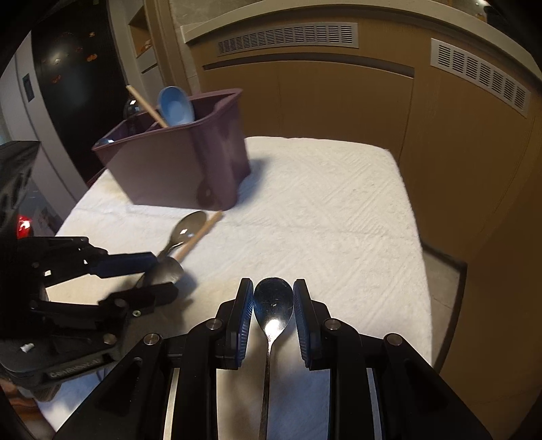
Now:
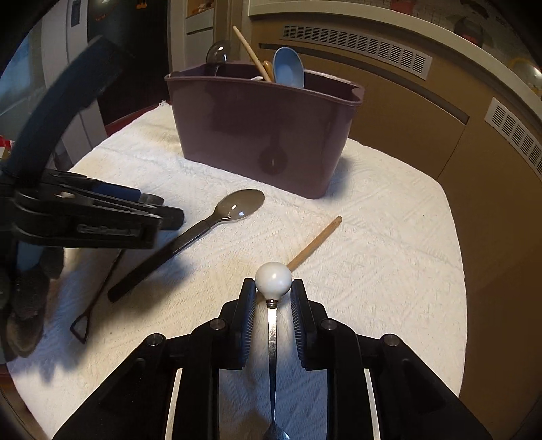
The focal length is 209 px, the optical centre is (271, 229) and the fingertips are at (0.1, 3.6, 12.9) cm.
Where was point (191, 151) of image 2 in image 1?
[135, 197]
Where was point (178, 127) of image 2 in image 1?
[118, 182]
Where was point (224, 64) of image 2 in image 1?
[137, 117]
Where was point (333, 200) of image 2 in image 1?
[242, 206]
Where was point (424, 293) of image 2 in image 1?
[348, 277]
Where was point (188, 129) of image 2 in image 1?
[125, 182]
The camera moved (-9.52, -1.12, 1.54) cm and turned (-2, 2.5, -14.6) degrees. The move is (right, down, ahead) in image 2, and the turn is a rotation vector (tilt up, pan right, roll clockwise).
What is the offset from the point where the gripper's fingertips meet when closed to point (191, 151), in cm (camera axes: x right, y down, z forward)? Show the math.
Match in image 1: (135, 197)
Lens distortion: too large to triangulate
Estimated depth ~ 21.8 cm
Right of the camera ~ -9.2 cm
Down from the camera ~ -9.1 cm
From the fingertips = (right, down, depth) - fingertips = (-9.2, -9.1, 21.8) - (0.1, 3.6, 12.9) = (-9.3, -12.7, 8.9) cm
Between the fingers? no
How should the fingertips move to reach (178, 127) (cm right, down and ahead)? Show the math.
Match in image 1: (118, 182)
Lens distortion: too large to triangulate
Estimated depth ~ 19.7 cm
Right of the camera ~ -10.5 cm
Down from the camera ~ -11.5 cm
From the fingertips = (right, down, depth) - fingertips = (-10.5, -11.5, 19.7) - (0.1, 3.6, 12.9) = (-10.6, -15.1, 6.8) cm
Between the fingers? no
